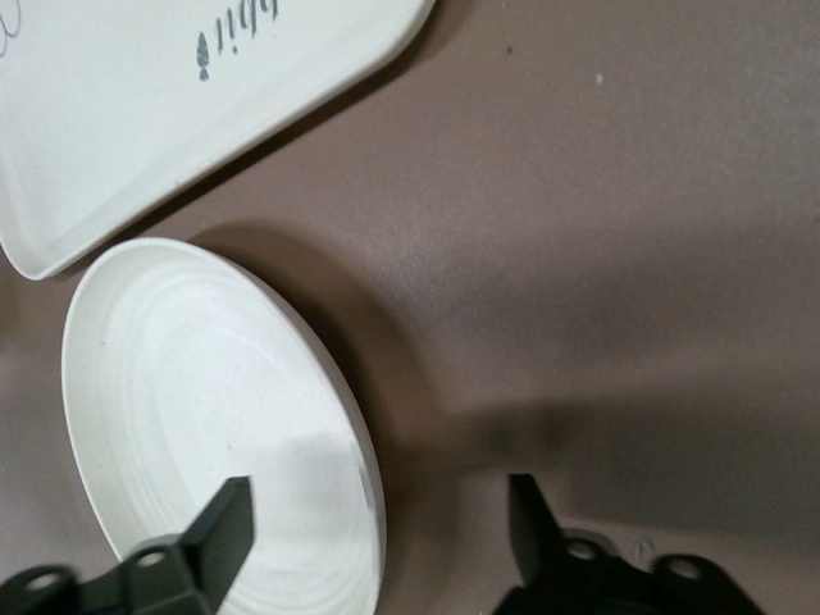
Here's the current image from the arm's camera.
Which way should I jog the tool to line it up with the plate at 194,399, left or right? Left.
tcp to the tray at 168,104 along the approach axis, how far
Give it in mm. 61 mm.
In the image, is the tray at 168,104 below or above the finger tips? Above.
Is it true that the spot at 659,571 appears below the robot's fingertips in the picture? Yes.
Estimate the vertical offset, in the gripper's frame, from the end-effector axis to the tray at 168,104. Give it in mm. 140 mm up.
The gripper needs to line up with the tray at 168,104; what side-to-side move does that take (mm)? 92 mm to the left.
